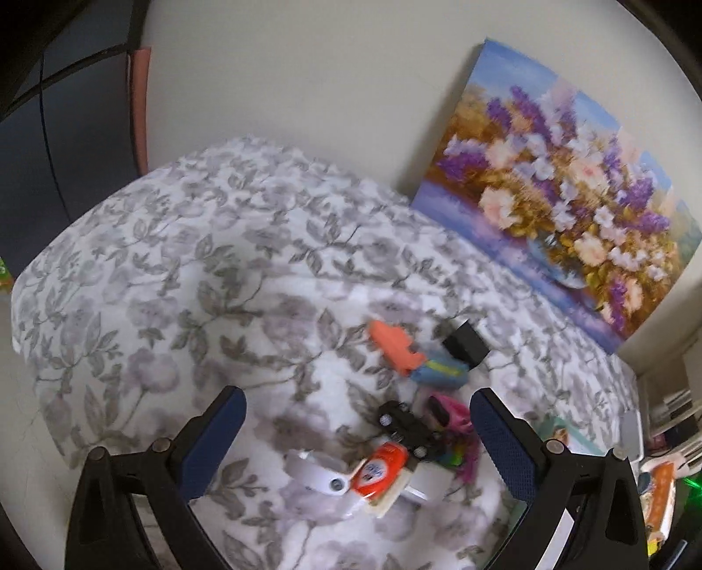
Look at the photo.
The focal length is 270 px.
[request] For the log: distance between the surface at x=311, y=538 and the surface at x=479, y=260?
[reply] ~488 mm
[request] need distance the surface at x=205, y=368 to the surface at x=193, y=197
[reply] ~321 mm
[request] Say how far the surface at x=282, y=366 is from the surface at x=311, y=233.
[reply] ~213 mm
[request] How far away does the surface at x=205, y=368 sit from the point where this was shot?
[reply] ~236 mm
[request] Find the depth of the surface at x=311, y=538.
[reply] ~169 mm
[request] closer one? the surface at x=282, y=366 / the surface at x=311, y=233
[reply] the surface at x=282, y=366
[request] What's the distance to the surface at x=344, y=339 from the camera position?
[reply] ~296 mm
